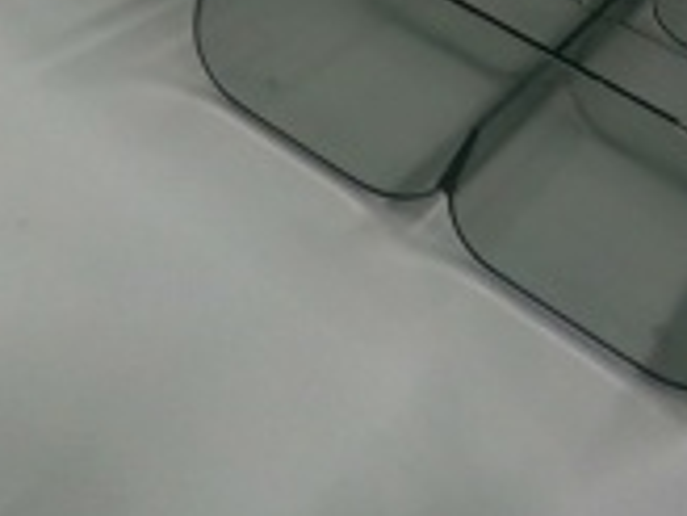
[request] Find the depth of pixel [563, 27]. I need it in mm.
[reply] about 243 millimeters
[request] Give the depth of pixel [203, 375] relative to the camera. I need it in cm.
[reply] about 14 centimeters
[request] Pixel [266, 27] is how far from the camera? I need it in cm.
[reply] about 18 centimeters
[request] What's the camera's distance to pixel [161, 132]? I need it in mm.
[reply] about 177 millimeters
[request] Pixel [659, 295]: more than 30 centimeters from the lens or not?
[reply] no
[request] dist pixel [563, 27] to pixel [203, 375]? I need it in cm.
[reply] about 15 centimeters
